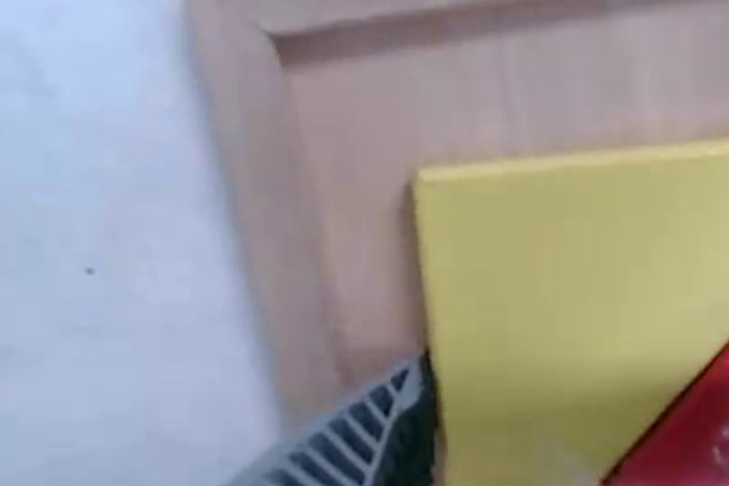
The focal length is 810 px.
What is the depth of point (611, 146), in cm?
11.8
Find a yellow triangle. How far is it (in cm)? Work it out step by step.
Position in the image: (591, 276)
Opposite edges: (452, 167), (689, 380)
Apparent size = sqrt((689 - 452)**2 + (380 - 167)**2) = 319 px
True size ~ 4.9 cm
Distance = focal length * true size / apparent size = 810 * 4.9 / 319 = 12.4 cm
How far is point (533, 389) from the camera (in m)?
0.118
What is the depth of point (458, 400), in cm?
11.7
